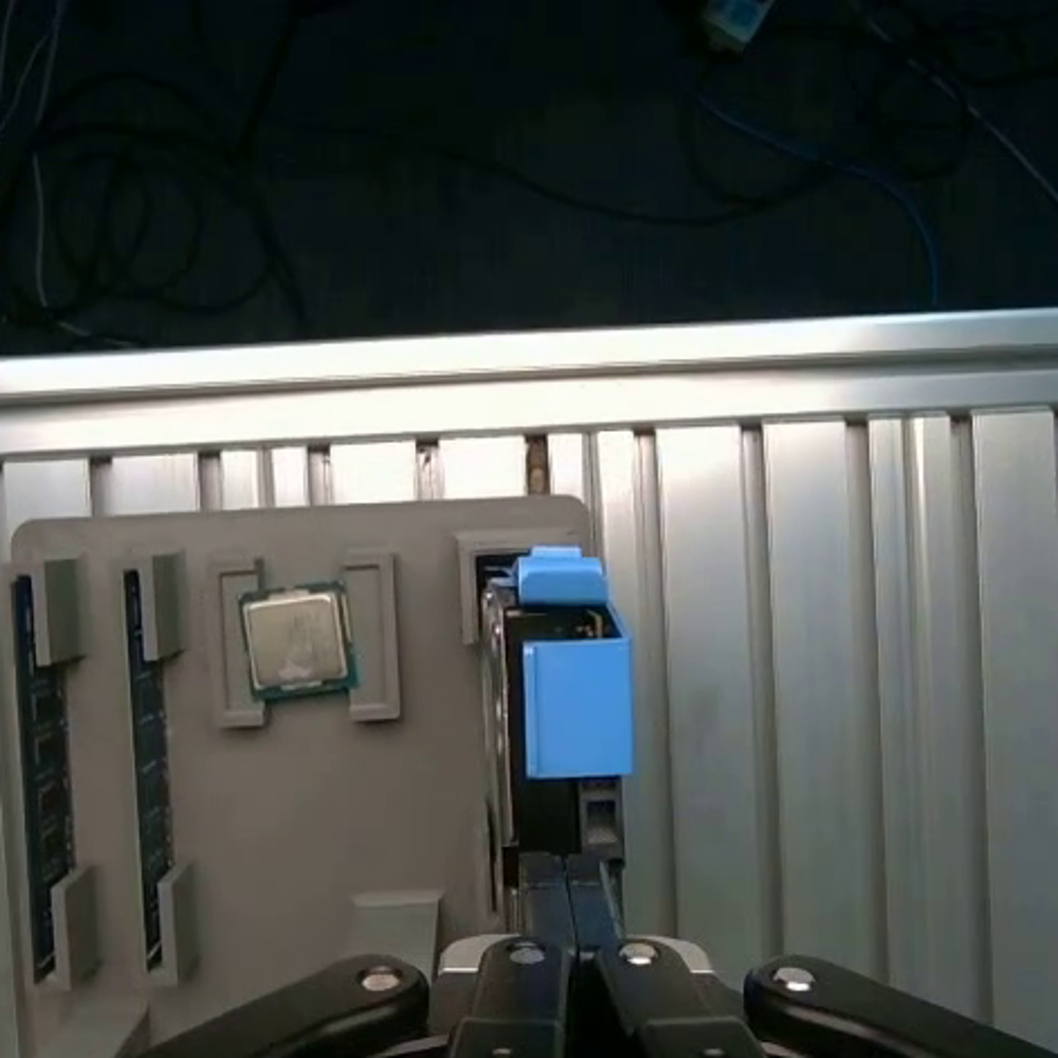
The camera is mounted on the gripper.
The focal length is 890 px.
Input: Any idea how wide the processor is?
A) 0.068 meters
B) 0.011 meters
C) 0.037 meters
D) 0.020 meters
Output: C)
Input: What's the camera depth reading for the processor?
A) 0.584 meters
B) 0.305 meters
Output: B)
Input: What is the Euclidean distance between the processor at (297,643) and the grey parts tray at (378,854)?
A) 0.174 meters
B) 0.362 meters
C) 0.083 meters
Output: C)
